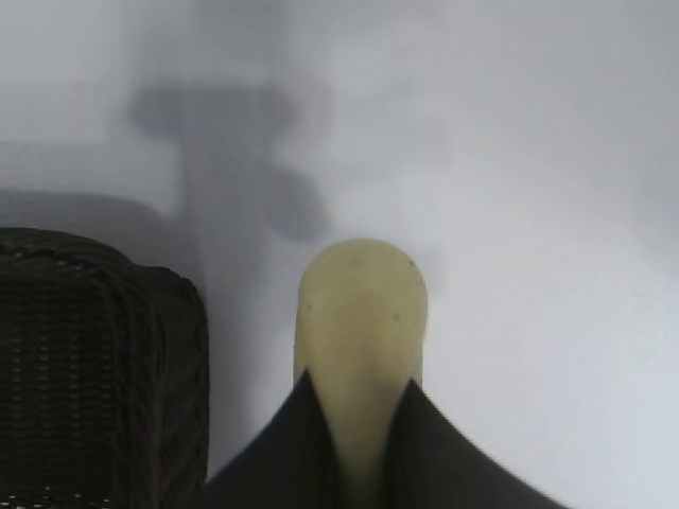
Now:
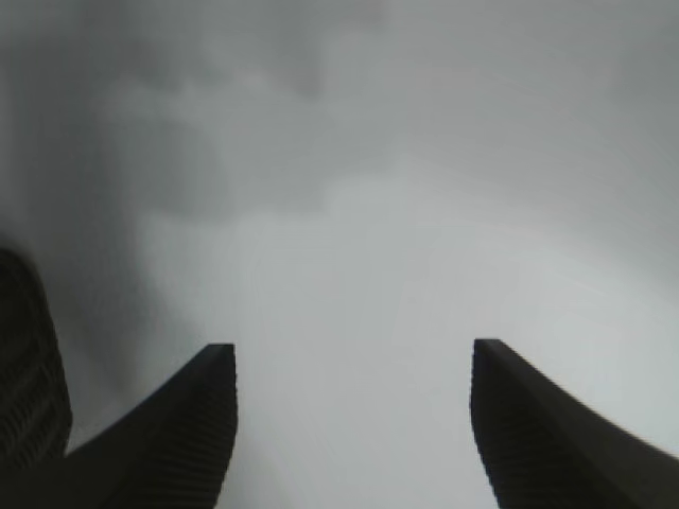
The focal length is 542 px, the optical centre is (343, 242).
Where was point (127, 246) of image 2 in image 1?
[304, 279]
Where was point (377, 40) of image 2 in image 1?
[583, 93]
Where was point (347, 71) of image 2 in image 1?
[550, 120]
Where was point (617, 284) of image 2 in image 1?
out of view
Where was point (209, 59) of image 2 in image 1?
[411, 106]
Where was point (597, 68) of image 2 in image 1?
out of view
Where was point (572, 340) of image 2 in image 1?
out of view
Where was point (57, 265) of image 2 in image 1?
[233, 293]
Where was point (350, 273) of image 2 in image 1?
[539, 327]
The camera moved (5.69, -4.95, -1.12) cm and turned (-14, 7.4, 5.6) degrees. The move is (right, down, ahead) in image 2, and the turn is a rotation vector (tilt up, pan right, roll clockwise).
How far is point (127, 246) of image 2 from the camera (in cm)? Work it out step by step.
Same point in image 1: (304, 279)
Lens distortion: small
Corrected for the turn = (304, 279) rotated by (14, -7.4, -5.6) degrees = (229, 152)
Parallax in x = 229 − 127 = 102 px
Pixels from centre = 229 − 343 = -114 px
Depth = (focal length × move right − pixels from centre × move ahead) / parallax = (542 × 5.69 − (-114) × (-1.12)) / 102 = (3083.98 − 127.68) / 102 = 2956.3 / 102 = 29.0 cm
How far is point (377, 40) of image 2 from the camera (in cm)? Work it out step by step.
Same point in image 1: (583, 93)
Lens distortion: small
Corrected for the turn = (583, 93) rotated by (14, -7.4, -5.6) degrees = (501, -73)
Parallax in x = 501 − 377 = 124 px
Pixels from centre = 501 − 343 = 158 px
Depth = (focal length × move right − pixels from centre × move ahead) / parallax = (542 × 5.69 − 158 × (-1.12)) / 124 = (3083.98 − (-176.96)) / 124 = 3260.94 / 124 = 26.3 cm
